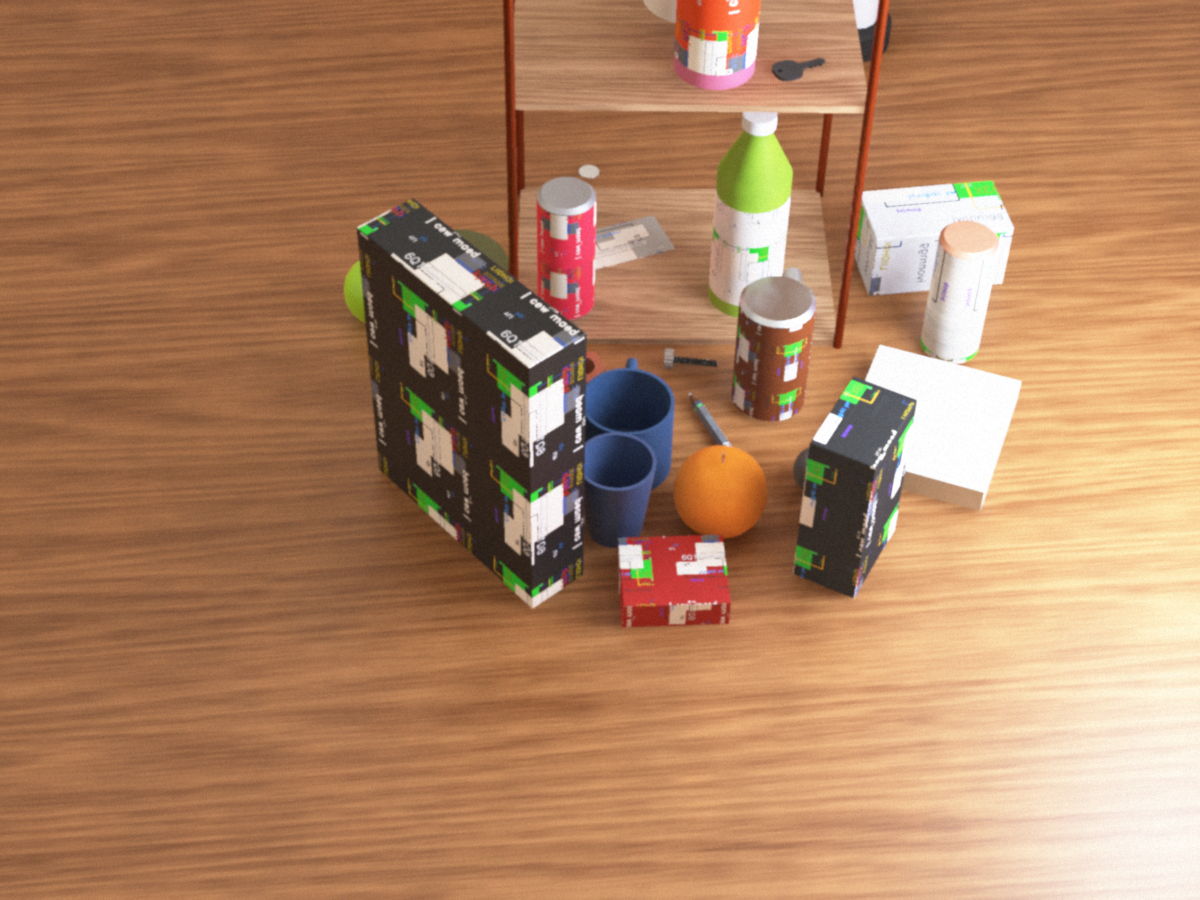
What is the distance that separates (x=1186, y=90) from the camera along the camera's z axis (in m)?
2.17

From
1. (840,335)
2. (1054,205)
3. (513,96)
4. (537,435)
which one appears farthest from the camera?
(1054,205)

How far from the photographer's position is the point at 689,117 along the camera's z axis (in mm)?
2128

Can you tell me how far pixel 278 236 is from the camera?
198.7 cm

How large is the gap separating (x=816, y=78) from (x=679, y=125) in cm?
41.1

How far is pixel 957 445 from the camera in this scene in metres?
1.77

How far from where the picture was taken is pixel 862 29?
2182mm

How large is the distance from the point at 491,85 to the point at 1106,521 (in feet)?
2.69

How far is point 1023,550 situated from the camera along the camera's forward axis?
1721 mm

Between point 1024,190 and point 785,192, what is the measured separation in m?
0.36

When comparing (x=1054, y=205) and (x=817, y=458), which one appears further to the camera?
(x=1054, y=205)

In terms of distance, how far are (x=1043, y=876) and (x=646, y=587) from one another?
38.2 centimetres

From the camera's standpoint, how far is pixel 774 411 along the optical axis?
1806 millimetres

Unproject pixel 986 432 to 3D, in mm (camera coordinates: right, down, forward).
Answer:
(337, -15, 1781)

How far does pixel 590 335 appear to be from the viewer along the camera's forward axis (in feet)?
6.19

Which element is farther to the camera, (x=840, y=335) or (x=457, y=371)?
(x=840, y=335)

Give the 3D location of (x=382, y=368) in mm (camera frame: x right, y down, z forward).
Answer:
(-177, -66, 1666)
